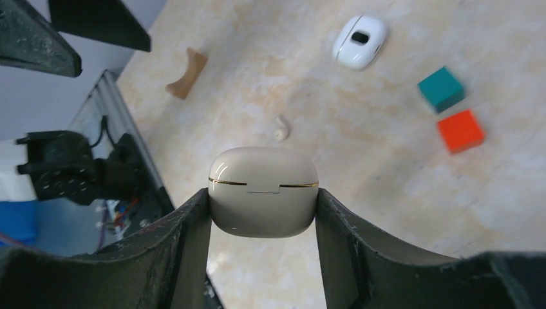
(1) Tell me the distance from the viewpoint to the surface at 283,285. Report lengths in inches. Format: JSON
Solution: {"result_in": 11.5}
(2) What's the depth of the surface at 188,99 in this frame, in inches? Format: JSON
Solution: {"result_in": 17.3}
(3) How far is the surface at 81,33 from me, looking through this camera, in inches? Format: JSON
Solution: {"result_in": 8.5}
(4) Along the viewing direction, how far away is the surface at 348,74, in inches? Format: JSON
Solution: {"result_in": 11.8}
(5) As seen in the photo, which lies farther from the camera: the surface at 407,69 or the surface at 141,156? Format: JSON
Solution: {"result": "surface at 141,156"}
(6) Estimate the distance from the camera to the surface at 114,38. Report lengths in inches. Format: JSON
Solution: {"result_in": 8.6}
